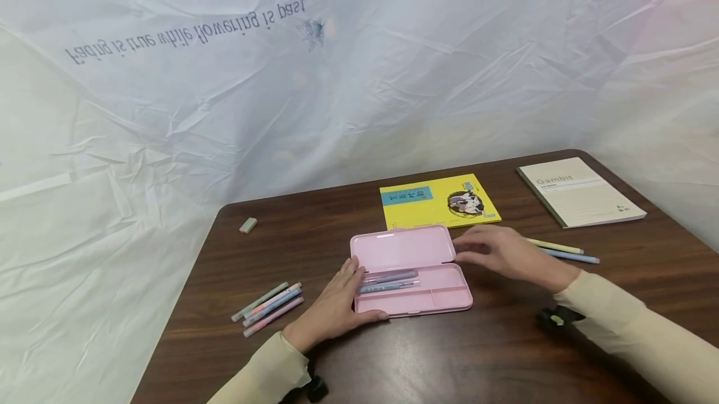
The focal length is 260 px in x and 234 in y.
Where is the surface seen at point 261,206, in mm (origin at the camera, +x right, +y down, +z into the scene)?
(-275, 20, 739)

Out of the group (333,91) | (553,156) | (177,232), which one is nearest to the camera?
(333,91)

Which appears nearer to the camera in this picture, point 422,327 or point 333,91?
point 422,327

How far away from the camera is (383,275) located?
0.499 m

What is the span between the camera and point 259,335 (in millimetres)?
467

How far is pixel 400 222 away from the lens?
0.585 meters

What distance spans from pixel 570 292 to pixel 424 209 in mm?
316

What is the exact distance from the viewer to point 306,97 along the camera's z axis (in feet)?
1.762

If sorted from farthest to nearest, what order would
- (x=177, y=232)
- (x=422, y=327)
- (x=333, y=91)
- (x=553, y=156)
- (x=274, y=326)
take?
(x=553, y=156) > (x=177, y=232) > (x=333, y=91) > (x=274, y=326) > (x=422, y=327)

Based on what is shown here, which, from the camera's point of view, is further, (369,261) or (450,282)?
(369,261)

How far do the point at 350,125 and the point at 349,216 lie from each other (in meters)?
0.236

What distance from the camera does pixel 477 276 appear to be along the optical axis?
0.469m

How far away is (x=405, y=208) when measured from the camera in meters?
0.618

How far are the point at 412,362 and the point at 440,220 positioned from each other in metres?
0.302

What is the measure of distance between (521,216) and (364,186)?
14.65 inches

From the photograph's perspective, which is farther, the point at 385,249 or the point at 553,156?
the point at 553,156

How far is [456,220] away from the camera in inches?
21.98

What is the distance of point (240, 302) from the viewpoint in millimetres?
517

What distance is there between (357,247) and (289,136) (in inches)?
12.84

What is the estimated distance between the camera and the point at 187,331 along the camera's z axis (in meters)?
0.492

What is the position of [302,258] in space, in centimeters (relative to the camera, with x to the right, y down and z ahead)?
(-12.4, 14.4, 57.6)

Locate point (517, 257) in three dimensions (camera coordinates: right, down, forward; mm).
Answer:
(220, 89, 361)

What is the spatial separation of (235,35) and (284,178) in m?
0.372
